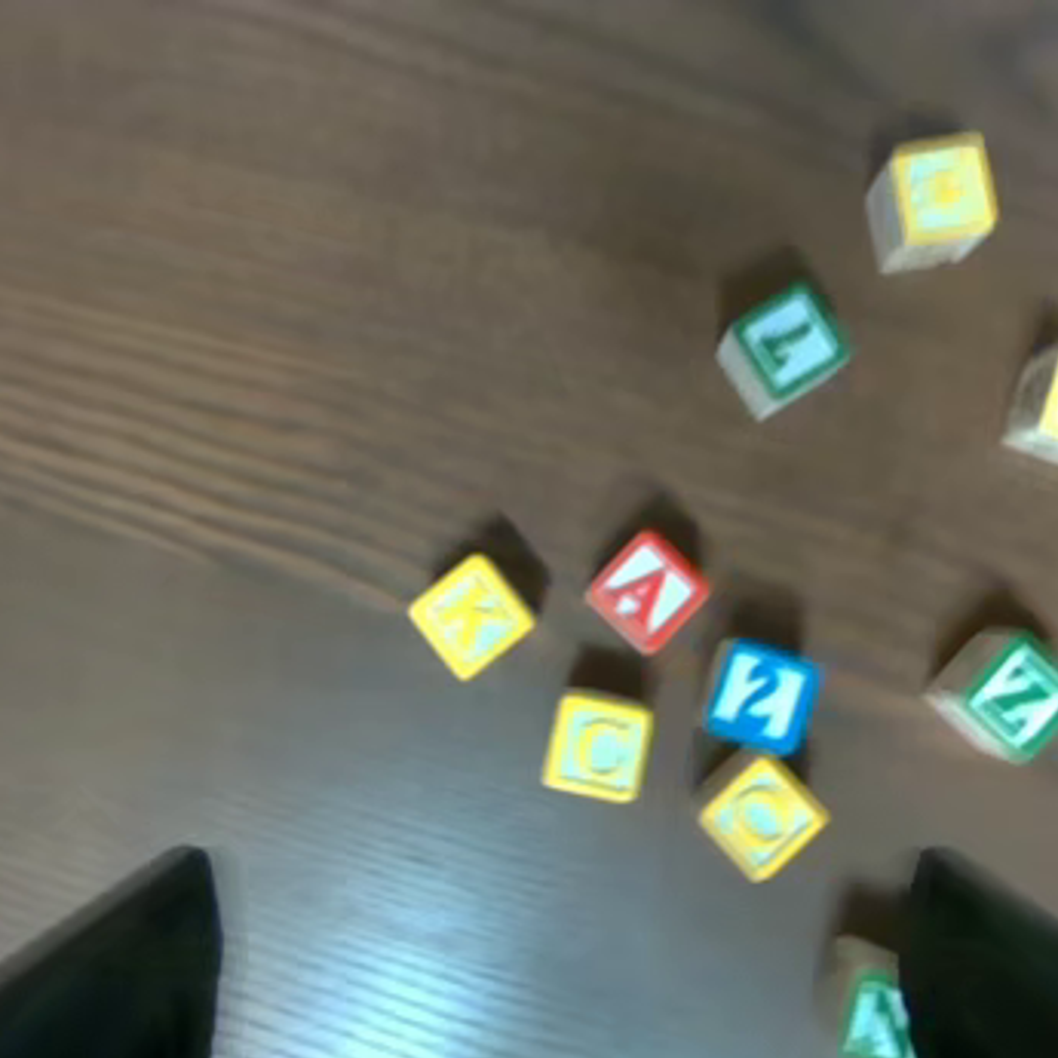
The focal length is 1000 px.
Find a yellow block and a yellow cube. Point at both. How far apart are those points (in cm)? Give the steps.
Yellow block: at (599, 740), depth ≈ 32.0 cm
Yellow cube: at (470, 614), depth ≈ 32.2 cm
Difference in the image plane ≈ 5.8 cm
Depth difference = 32.2 − 32.0 = 0.2 cm
Total distance = √(difference in the image plane² + depth difference²) = √(5.8² + 0.2²) = 5.8 cm
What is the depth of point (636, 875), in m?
0.35
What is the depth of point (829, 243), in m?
0.36
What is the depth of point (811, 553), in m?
0.35
